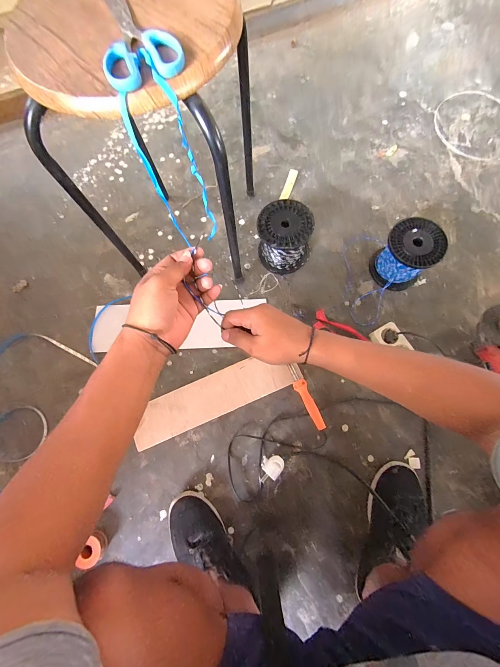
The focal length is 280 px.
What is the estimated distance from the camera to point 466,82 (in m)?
0.887

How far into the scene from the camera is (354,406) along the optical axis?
0.647 metres

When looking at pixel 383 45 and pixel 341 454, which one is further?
pixel 383 45

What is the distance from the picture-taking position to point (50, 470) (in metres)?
0.234

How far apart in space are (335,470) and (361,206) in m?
0.674

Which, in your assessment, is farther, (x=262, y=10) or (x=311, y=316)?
(x=262, y=10)

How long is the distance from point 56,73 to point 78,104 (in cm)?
5.1

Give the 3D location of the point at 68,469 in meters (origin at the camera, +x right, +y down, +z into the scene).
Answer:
(-0.150, 0.112, 0.235)

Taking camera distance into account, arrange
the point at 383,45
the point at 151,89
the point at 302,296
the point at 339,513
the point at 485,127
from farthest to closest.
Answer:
1. the point at 383,45
2. the point at 485,127
3. the point at 302,296
4. the point at 339,513
5. the point at 151,89

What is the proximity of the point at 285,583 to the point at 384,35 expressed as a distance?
1.573 metres

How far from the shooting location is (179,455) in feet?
2.077

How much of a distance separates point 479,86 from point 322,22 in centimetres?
56.9

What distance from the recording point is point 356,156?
0.822m

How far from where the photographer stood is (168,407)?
63.6 centimetres

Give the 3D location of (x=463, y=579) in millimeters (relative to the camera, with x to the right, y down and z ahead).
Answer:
(198, 228, 263)

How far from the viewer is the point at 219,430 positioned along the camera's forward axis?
639mm

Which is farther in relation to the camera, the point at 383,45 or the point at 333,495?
the point at 383,45

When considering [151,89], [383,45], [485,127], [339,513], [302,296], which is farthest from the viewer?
[383,45]

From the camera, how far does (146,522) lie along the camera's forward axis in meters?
0.598

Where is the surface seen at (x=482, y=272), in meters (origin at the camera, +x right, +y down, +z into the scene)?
(0.588, -0.155, 0.719)

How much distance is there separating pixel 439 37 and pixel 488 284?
0.866 meters

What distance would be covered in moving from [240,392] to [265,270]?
0.317 meters

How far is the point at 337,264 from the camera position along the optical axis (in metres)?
0.733
